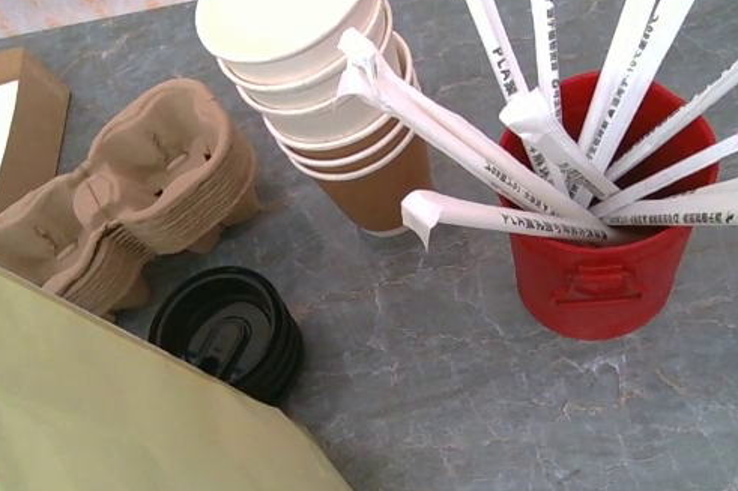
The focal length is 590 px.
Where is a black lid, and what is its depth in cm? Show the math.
Position in the image: (224, 322)
Edges: (174, 292), (300, 359)
Size in pixels = √((300 - 174)² + (359 - 292)²) = 143 px
True size ≈ 9.3 cm
Distance from the camera = focal length · true size / size in pixels = 590 · 9.3 / 143 = 38.4 cm
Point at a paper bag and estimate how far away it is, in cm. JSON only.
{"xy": [77, 427], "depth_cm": 15.4}
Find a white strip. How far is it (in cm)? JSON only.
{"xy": [725, 81], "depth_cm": 23.4}
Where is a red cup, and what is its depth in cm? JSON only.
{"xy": [588, 293], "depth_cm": 28.0}
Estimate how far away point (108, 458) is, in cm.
15.6
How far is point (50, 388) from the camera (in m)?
0.16
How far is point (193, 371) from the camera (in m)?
0.27
